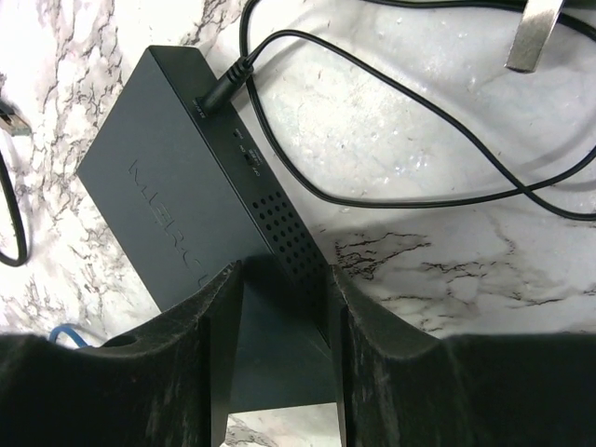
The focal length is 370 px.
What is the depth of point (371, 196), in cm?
13.6
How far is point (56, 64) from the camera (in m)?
0.219
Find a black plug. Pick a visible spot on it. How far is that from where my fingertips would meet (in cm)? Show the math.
Where the fingertips would meet: pixel (286, 274), depth ~ 14.9 cm
Black plug: pixel (230, 83), depth ~ 13.5 cm
Ahead = object depth - fingertip depth = 13.5 - 14.9 = -1.4 cm
Right of the fingertips ~ -2.0 cm
Down from the fingertips ~ -7.3 cm
Straight-line distance = sqrt(ahead**2 + right**2 + down**2) = sqrt((-1.4)**2 + (-2.0)**2 + (-7.3)**2) = 7.7 cm
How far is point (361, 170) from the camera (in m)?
0.134
